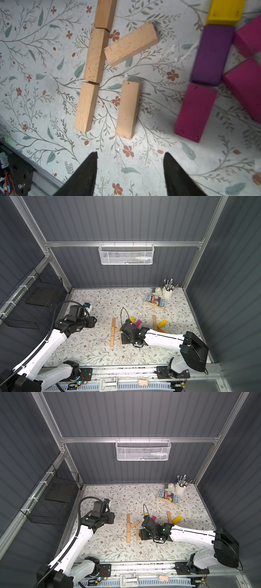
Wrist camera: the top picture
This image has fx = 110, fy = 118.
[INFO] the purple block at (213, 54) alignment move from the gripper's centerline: 89 mm right, 72 mm up
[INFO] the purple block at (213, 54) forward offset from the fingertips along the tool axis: 65 mm
